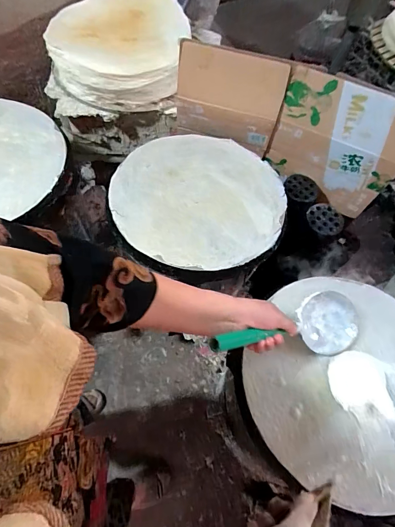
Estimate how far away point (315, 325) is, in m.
0.493
